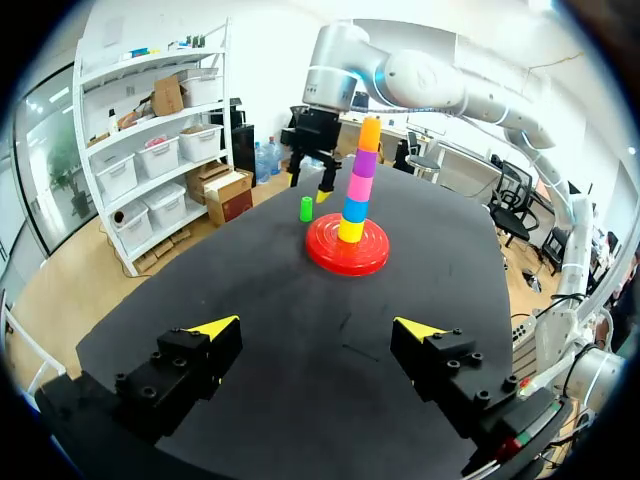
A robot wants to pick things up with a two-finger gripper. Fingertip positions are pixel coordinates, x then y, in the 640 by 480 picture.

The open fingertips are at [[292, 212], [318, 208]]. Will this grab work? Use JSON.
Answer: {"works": true}

